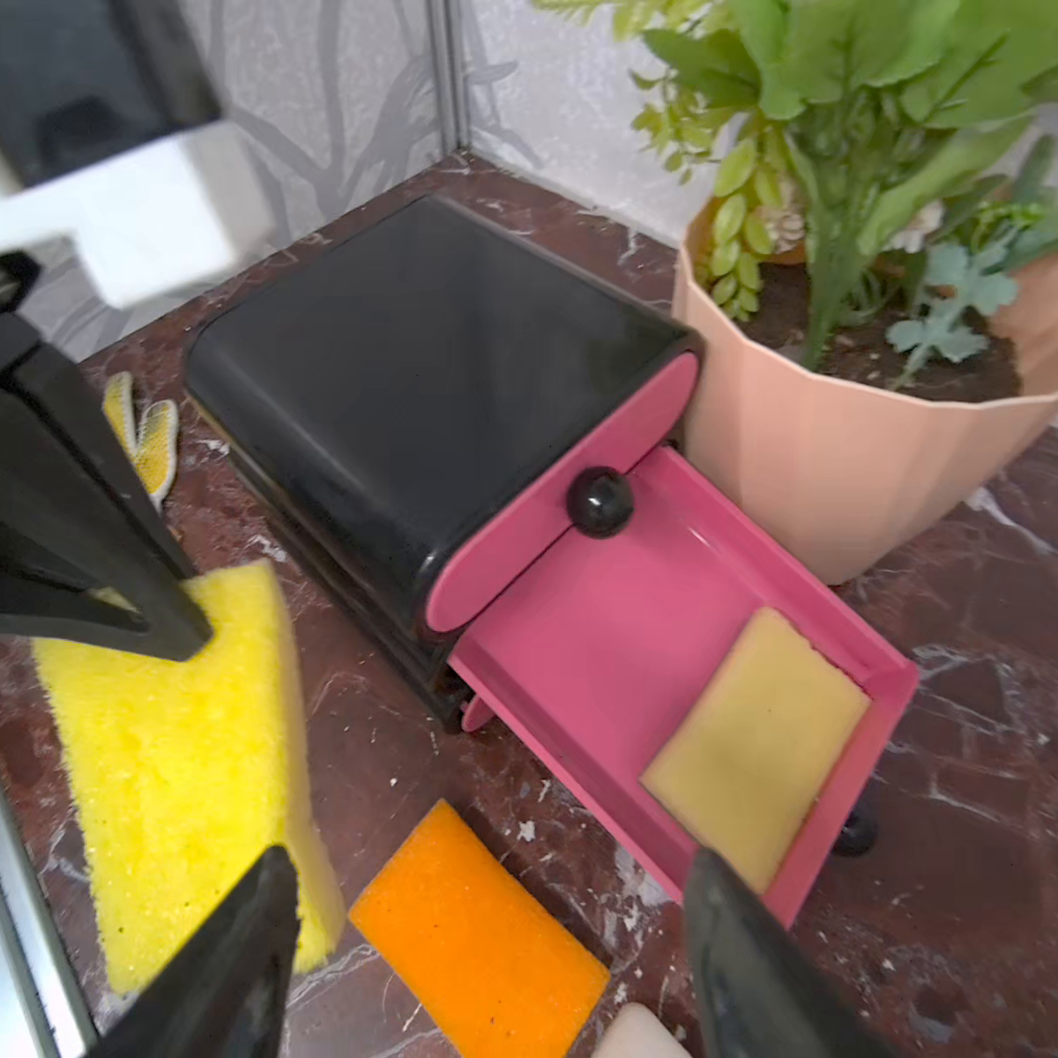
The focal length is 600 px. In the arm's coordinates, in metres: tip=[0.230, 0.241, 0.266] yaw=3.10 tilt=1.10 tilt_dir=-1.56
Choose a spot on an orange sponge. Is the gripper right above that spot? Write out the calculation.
Orange sponge: pixel (488, 960)
Where the gripper would land: (529, 958)
Gap right in the image ≈ -0.020 m
Gap up in the image ≈ -0.001 m
Image right, in the arm's axes = (cos(yaw), sin(yaw)) = (cos(3.10), sin(3.10)) = (-0.999, 0.042)
Image up, in the arm's axes = (-sin(yaw), cos(yaw)) = (-0.042, -0.999)
Move = gap right × image right + gap up × image up = -0.020 × (-0.999, 0.042) + (-0.001) × (-0.042, -0.999) = (0.020, 0.000) m
Goal = tip + move = (0.230, 0.241) + (0.020, 0.000) = (0.250, 0.241) m
Distance to move = √(0.020² + 0.000²) = 0.02000 m
Lined up (within 0.02 m)? 0.02000 ≥ 0.02, so no
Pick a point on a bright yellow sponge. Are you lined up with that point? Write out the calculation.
Bright yellow sponge: pixel (182, 736)
Where the gripper would land: (529, 958)
Gap right in the image ≈ -0.092 m
Gap up in the image ≈ 0.040 m
Image right, in the arm's axes = (cos(yaw), sin(yaw)) = (cos(3.10), sin(3.10)) = (-0.999, 0.042)
Image up, in the arm's axes = (-sin(yaw), cos(yaw)) = (-0.042, -0.999)
Move = gap right × image right + gap up × image up = -0.092 × (-0.999, 0.042) + 0.040 × (-0.042, -0.999) = (0.090, -0.044) m
Goal = tip + move = (0.230, 0.241) + (0.090, -0.044) = (0.320, 0.197) m
Distance to move = √(0.090² + (-0.044)²) = 0.100 m
Lined up (within 0.02 m)? 0.100 ≥ 0.02, so no
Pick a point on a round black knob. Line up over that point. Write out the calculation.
Round black knob: pixel (599, 494)
Where the gripper would land: (529, 958)
Gap right in the image ≈ 0.039 m
Gap up in the image ≈ 0.149 m
Image right, in the arm's axes = (cos(yaw), sin(yaw)) = (cos(3.10), sin(3.10)) = (-0.999, 0.042)
Image up, in the arm's axes = (-sin(yaw), cos(yaw)) = (-0.042, -0.999)
Move = gap right × image right + gap up × image up = 0.039 × (-0.999, 0.042) + 0.149 × (-0.042, -0.999) = (-0.045, -0.147) m
Goal = tip + move = (0.230, 0.241) + (-0.045, -0.147) = (0.185, 0.094) m
Distance to move = √((-0.045)² + (-0.147)²) = 0.154 m
Lined up to begin with (within 0.02 m)? 0.154 ≥ 0.02, so no
